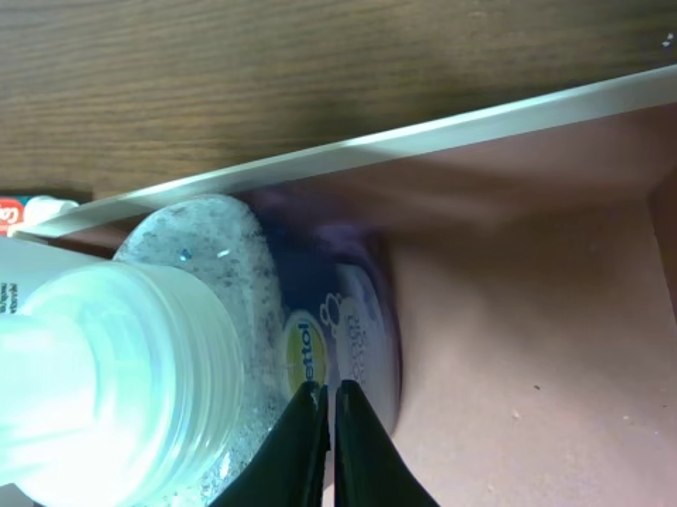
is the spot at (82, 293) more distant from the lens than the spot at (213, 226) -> No.
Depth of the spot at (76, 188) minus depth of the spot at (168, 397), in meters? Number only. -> 0.174
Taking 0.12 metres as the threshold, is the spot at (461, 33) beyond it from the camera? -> Yes.
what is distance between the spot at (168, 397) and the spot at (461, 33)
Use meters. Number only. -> 0.182
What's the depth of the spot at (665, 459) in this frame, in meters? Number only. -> 0.145
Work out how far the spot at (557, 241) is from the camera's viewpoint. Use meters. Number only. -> 0.168
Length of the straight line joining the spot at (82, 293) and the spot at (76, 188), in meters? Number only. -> 0.206
